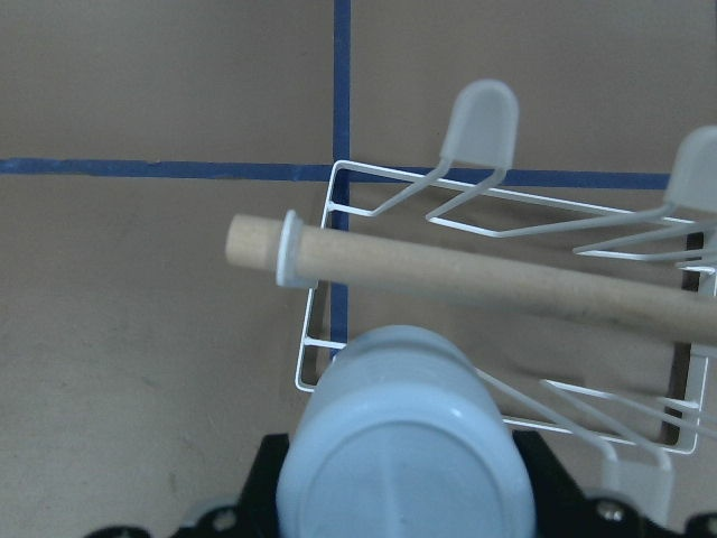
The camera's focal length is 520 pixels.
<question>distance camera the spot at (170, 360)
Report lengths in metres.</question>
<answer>Maybe 0.299 m.</answer>
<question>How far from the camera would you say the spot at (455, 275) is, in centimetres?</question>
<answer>Maybe 13.0 cm.</answer>
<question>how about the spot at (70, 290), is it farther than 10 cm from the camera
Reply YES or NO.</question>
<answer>YES</answer>
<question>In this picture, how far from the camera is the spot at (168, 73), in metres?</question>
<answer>I'd say 0.308 m.</answer>
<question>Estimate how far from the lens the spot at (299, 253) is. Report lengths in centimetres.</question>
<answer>Looks like 12.9 cm.</answer>
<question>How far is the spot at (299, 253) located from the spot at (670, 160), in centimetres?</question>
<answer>Close to 27.4 cm.</answer>
